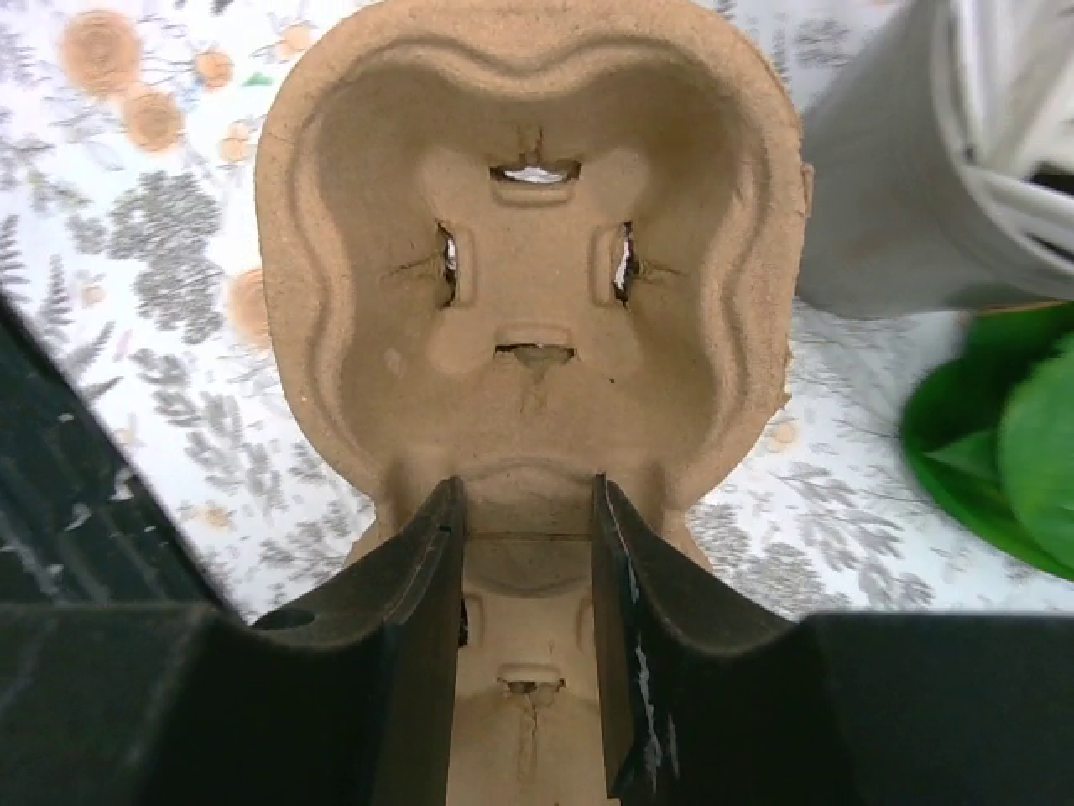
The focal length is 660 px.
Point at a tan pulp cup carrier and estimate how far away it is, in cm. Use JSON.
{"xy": [472, 158], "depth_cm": 15.9}
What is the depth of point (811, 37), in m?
0.297
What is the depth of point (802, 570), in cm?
31.9
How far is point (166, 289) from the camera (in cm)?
32.7
